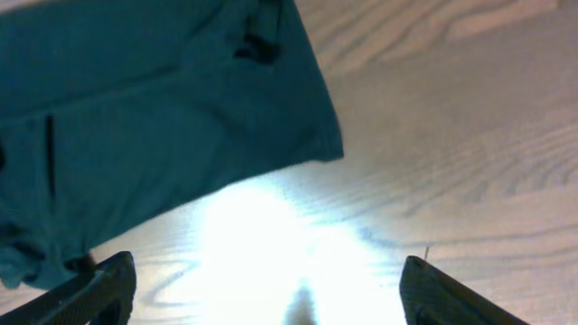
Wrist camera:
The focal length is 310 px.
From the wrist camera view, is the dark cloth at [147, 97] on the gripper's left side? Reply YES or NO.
YES
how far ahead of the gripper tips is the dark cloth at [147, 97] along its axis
29.4 centimeters
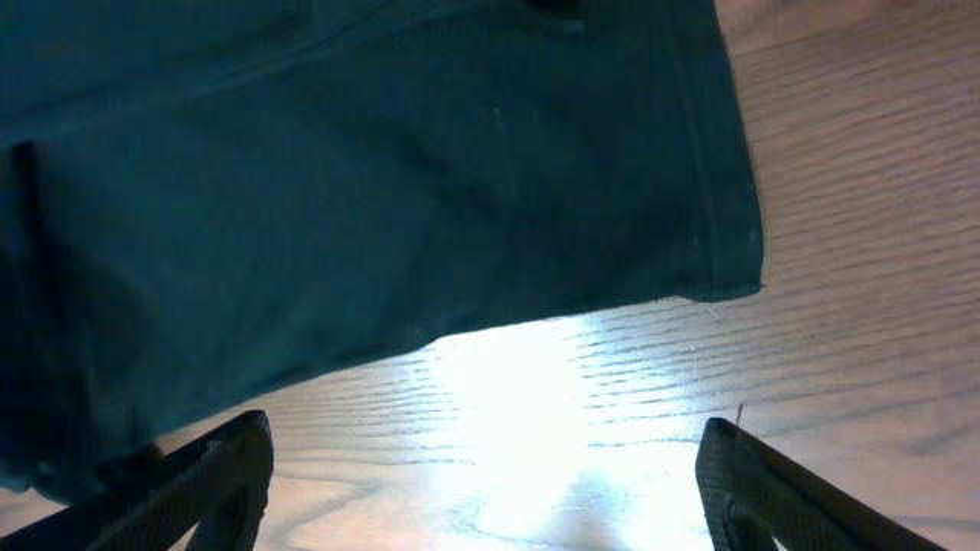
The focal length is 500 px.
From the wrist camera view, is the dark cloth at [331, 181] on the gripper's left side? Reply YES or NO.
YES
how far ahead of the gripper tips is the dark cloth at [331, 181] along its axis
15.2 centimeters
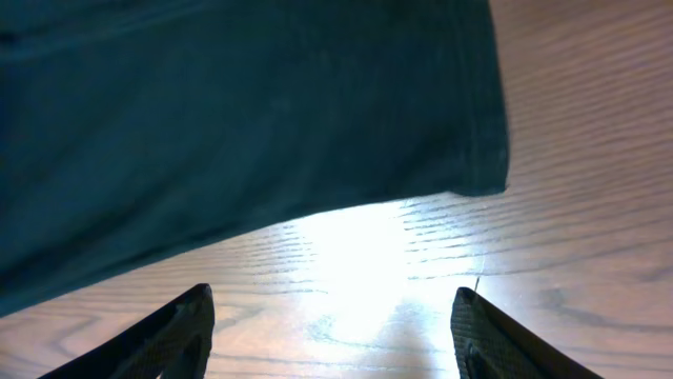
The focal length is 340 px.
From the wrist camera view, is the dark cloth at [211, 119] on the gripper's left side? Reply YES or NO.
YES
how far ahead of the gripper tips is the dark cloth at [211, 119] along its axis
14.6 centimeters
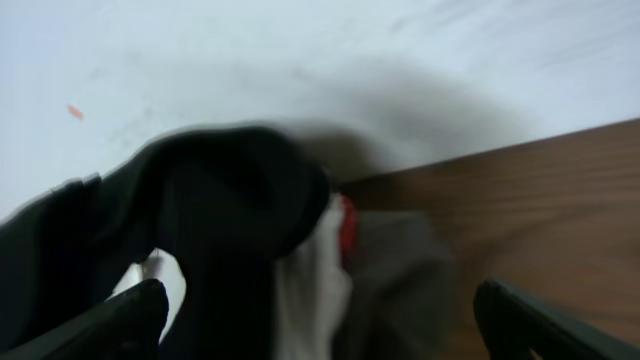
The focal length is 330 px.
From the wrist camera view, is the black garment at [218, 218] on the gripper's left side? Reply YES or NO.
YES
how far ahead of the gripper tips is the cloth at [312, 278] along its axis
5.0 centimeters
